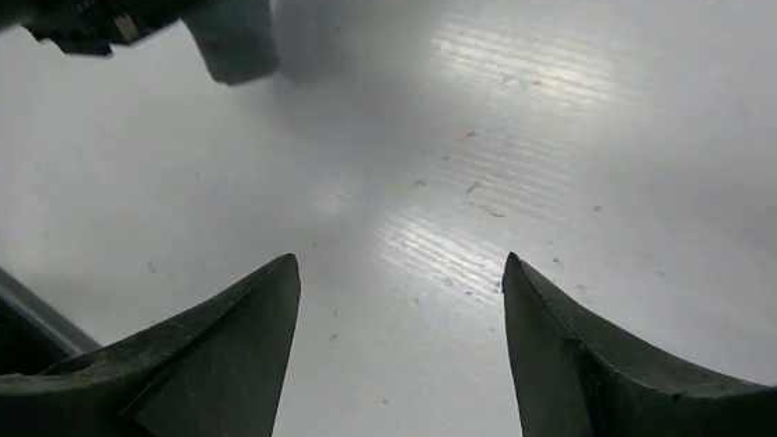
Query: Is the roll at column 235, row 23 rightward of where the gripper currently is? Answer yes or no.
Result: No.
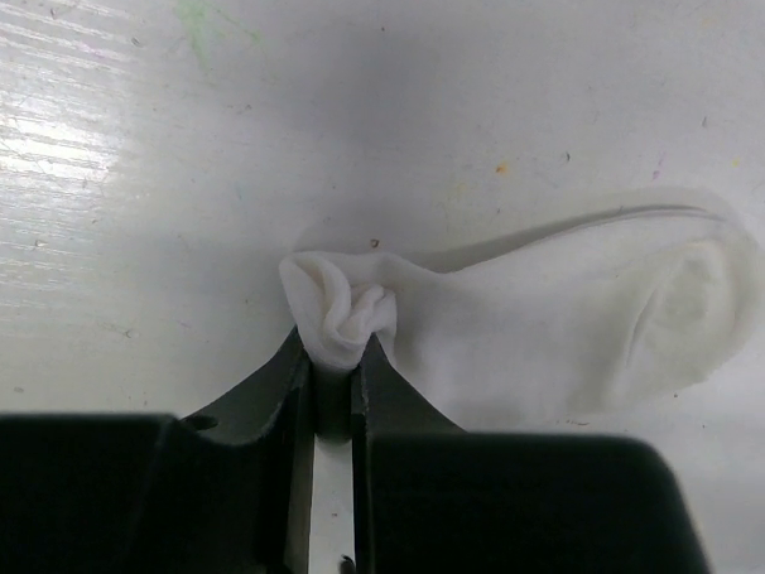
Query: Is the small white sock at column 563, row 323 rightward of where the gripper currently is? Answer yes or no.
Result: Yes.
